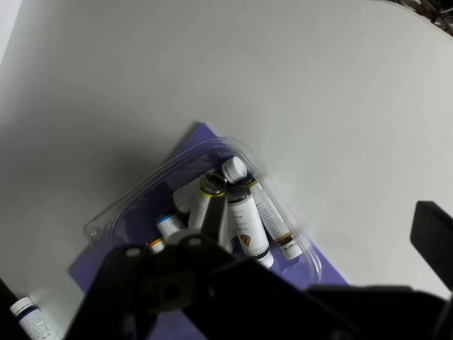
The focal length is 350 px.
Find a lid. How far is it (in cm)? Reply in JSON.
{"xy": [234, 171], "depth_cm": 30.9}
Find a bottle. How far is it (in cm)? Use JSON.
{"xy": [243, 215], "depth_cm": 28.8}
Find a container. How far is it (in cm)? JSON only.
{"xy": [123, 225], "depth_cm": 38.2}
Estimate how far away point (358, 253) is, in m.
0.307
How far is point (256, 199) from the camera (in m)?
0.301
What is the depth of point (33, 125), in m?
0.404
